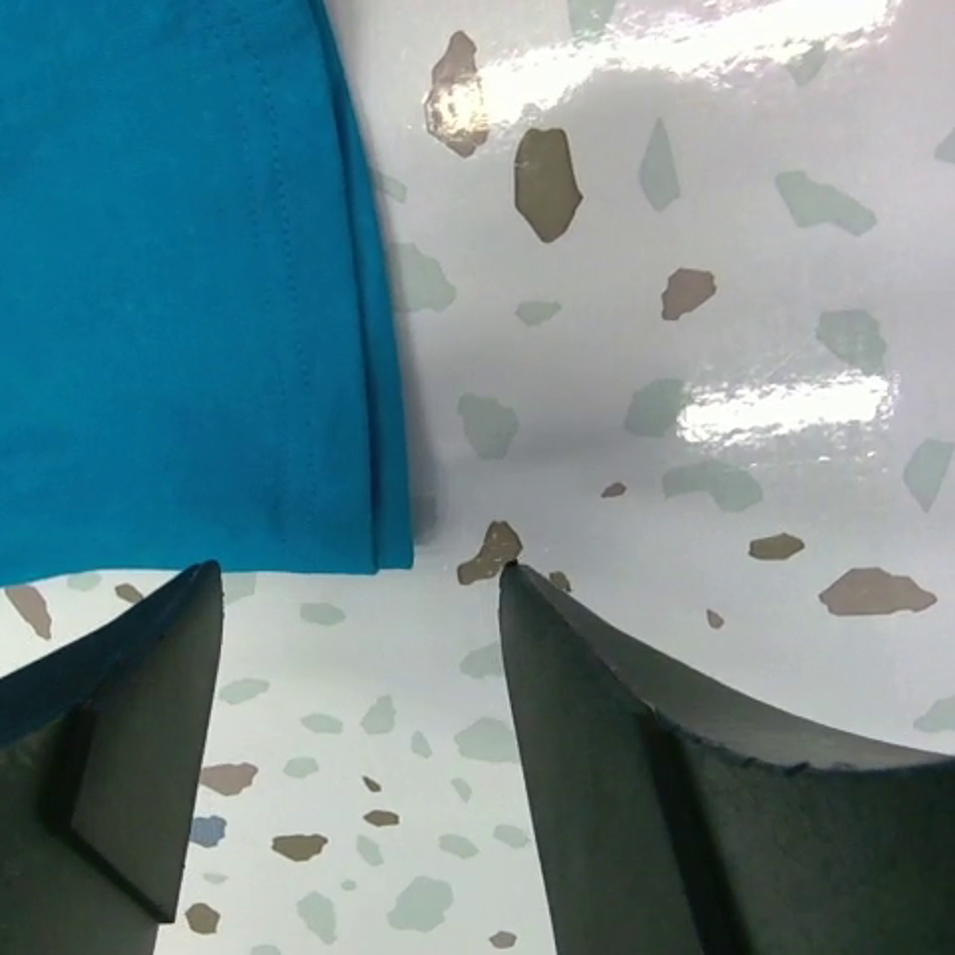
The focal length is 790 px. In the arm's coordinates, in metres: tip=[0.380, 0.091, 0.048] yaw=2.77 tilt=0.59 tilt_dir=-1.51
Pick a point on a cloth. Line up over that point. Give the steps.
Cloth: pixel (52, 293)
Spot straight below the gripper: (401, 516)
Offset right in the picture ~ -0.084 m
Offset up in the picture ~ 0.049 m
Picture right, in the arm's axes = (cos(yaw), sin(yaw)) = (cos(2.77), sin(2.77)) = (-0.932, 0.363)
Picture up, in the arm's axes = (-sin(yaw), cos(yaw)) = (-0.363, -0.932)
Move = offset right * picture right + offset up * picture up = -0.084 * (-0.932, 0.363) + 0.049 * (-0.363, -0.932) = (0.061, -0.076) m
New position = tip + move = (0.380, 0.091) + (0.061, -0.076) = (0.441, 0.015) m
Length of the move = sqrt(0.061**2 + (-0.076)**2) = 0.097 m
Lined up to begin with (within 0.02 m)? 0.097 >= 0.02, so no
